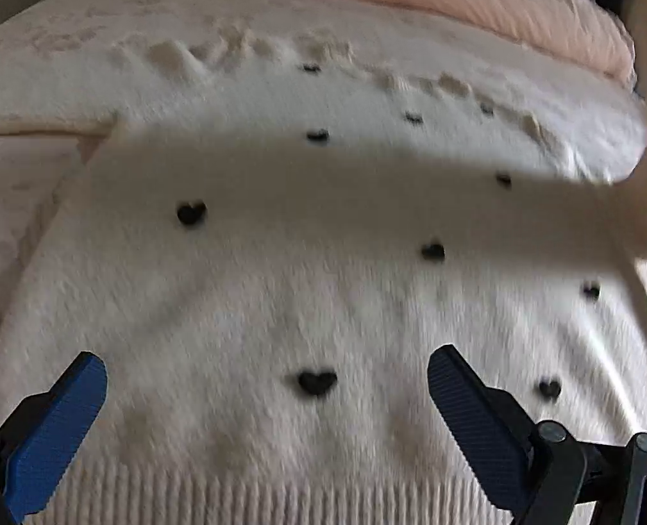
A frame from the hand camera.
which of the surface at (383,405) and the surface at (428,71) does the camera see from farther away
surface at (428,71)

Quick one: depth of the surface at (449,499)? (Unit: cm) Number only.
16.8

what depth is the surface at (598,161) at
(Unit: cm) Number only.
51.0

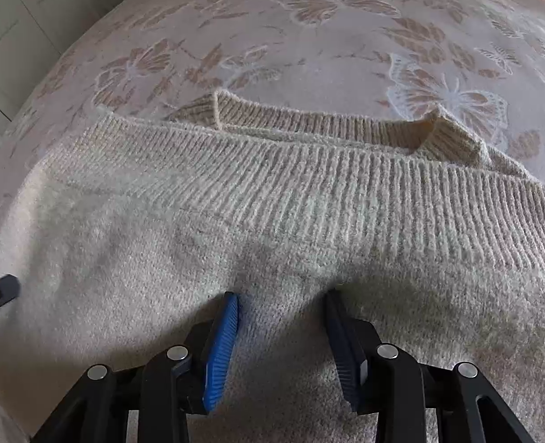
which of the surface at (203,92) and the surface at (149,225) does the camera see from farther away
surface at (203,92)

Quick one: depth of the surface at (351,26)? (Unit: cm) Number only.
24.6

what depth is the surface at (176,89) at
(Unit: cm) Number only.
24.5

